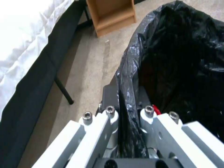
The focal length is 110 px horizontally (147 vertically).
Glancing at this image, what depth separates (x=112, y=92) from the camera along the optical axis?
0.364 ft

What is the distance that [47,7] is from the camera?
1.708ft

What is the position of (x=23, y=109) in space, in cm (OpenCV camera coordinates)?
(-29.6, 6.7, 38.0)

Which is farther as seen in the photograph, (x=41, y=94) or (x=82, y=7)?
(x=82, y=7)

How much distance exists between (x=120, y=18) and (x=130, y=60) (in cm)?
106.6

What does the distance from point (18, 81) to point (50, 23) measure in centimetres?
27.6

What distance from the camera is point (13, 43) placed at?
33.5 centimetres

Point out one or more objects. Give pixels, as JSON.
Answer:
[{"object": "black bag", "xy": [177, 58]}]

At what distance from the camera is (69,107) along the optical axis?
73.7cm

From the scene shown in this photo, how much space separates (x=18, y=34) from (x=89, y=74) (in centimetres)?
52.7

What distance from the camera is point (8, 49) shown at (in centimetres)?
32.0

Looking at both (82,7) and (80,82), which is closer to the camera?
(80,82)

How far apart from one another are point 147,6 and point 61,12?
913mm

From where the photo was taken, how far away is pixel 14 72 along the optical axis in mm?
335

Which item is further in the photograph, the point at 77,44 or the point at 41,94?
the point at 77,44

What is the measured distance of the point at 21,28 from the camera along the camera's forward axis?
365 millimetres

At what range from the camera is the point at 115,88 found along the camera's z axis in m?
0.11

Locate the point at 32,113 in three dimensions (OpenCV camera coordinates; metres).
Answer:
(-0.290, 0.083, 0.416)
